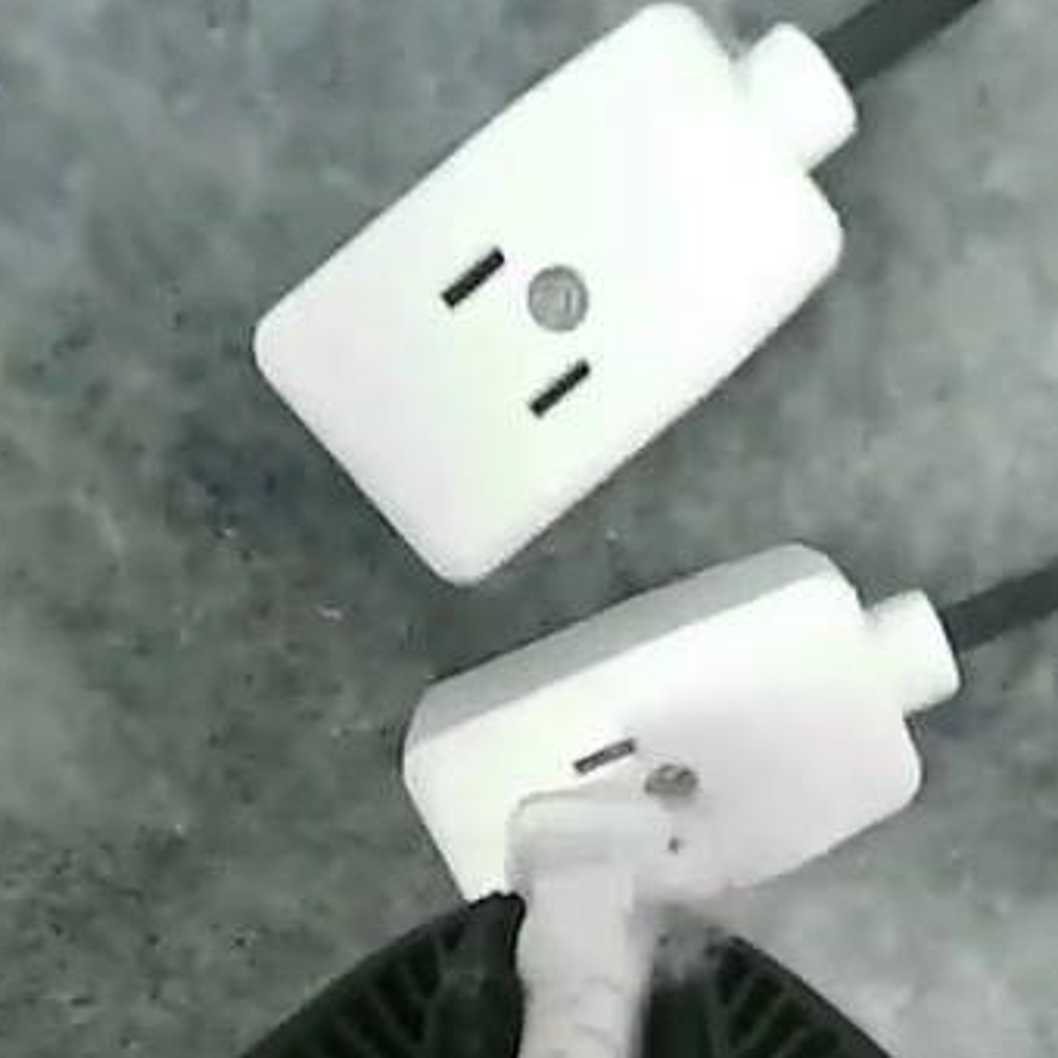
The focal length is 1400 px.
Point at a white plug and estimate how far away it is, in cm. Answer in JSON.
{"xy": [595, 259], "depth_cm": 12.6}
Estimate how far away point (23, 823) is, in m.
0.167
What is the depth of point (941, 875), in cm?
16.8
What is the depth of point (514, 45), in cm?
13.8
